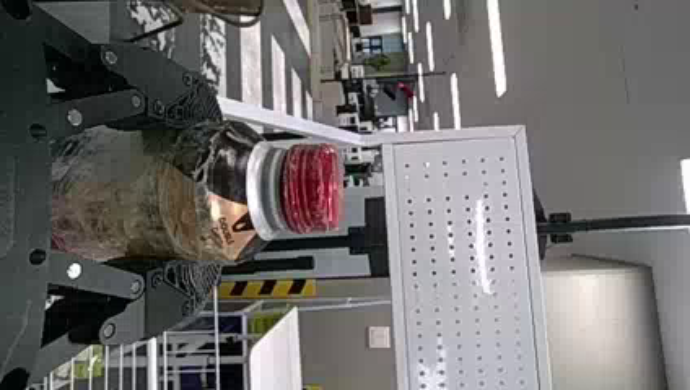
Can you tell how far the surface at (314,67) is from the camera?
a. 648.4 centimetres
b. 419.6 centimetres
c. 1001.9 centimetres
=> a
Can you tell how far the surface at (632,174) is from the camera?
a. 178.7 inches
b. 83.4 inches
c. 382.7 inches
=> b
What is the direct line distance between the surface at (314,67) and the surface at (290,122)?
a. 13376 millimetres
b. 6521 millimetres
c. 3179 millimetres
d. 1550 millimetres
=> b
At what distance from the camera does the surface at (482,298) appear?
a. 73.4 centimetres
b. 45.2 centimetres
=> b
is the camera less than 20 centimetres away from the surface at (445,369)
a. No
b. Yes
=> a
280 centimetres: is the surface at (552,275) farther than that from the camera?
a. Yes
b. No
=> b
